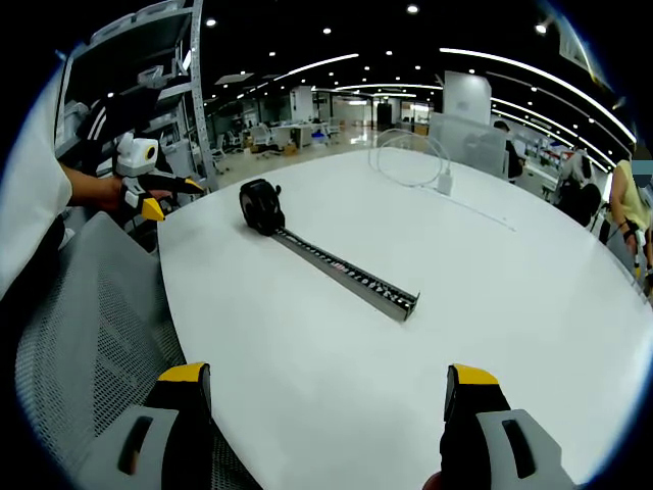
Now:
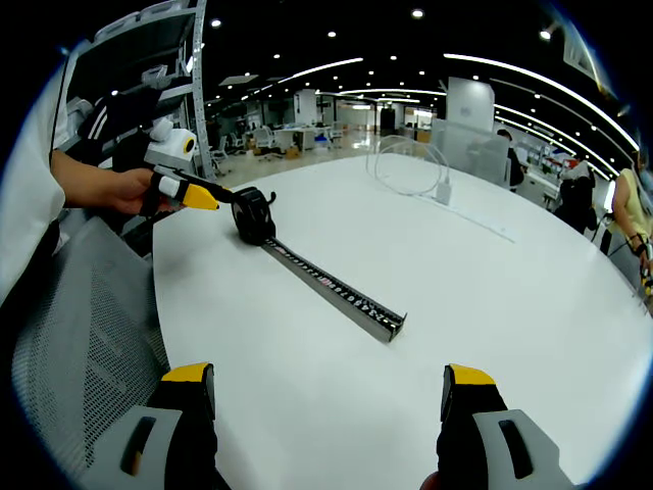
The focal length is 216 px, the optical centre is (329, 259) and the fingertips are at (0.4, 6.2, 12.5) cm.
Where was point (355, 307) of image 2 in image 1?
[370, 289]
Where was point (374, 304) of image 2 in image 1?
[388, 286]
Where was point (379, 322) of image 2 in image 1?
[393, 302]
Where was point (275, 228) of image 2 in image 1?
[285, 218]
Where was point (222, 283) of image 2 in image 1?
[235, 272]
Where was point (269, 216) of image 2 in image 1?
[278, 207]
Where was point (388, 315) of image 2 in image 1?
[402, 296]
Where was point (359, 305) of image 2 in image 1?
[373, 287]
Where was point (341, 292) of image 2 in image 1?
[354, 276]
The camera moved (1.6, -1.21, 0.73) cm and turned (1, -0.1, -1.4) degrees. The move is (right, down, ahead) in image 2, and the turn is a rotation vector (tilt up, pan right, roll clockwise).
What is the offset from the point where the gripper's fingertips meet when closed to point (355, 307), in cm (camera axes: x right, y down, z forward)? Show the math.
In image 1: (370, 289)
Lens distortion: small
Corrected for the turn = (370, 289) rotated by (-1, 0.1, 1.4) degrees = (370, 294)
Disparity in x = 370 - 355 = 15 px
Pixels from centre = 370 - 329 = 41 px
Depth = (focal length · move right - pixels from centre · move ahead) / disparity = (216 · 1.6 - 41 · 0.73) / 15 = (345.6 - 29.93) / 15 = 315.67 / 15 = 21.0 cm
Right of the camera = (x - centre x) · depth / focal length = (355 - 329) · 21.0 / 216 = 2.5 cm
Down from the camera = (y - centre y) · depth / focal length = (307 - 259) · 21.0 / 216 = 4.7 cm
Offset = (right, down, depth) - fingertips = (2.5, 4.7, 21.0) - (0.4, 6.2, 12.5) = (2.1, -1.5, 8.5) cm
Between the fingers? no
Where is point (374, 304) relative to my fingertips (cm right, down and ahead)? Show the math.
In image 1: (388, 286)
Lens distortion: small
Corrected for the turn = (388, 286) rotated by (-1, 0.1, 1.4) degrees = (388, 291)
Disparity in x = 388 - 374 = 14 px
Pixels from centre = 388 - 329 = 59 px
Depth = (focal length · move right - pixels from centre · move ahead) / disparity = (216 · 1.6 - 59 · 0.73) / 14 = (345.6 - 43.07) / 14 = 302.53 / 14 = 21.6 cm
Right of the camera ≈ 4.7 cm
Down from the camera ≈ 4.7 cm
Offset = (right, down, depth) - fingertips = (4.7, 4.7, 21.6) - (0.4, 6.2, 12.5) = (4.3, -1.5, 9.1) cm
Between the fingers? no
